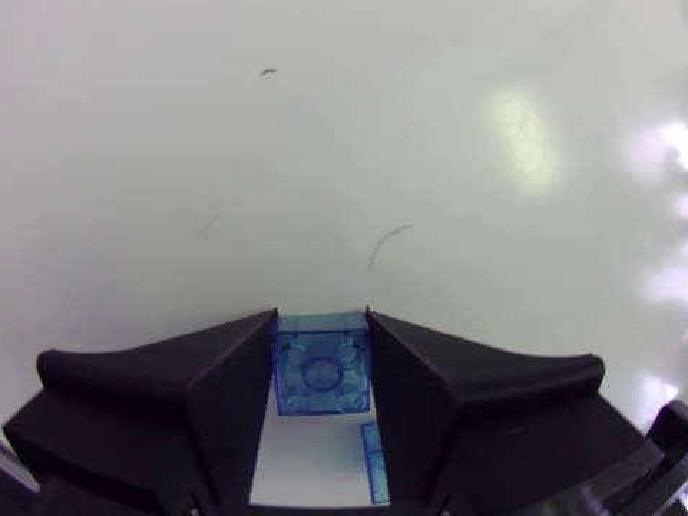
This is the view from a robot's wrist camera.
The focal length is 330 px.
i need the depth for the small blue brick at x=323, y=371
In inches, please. Around 4.1 inches.
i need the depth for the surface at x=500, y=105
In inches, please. Around 4.4 inches.
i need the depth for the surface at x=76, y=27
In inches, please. Around 3.6 inches.
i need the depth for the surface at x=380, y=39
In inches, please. Around 4.2 inches.
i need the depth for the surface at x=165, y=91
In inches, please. Around 4.0 inches.
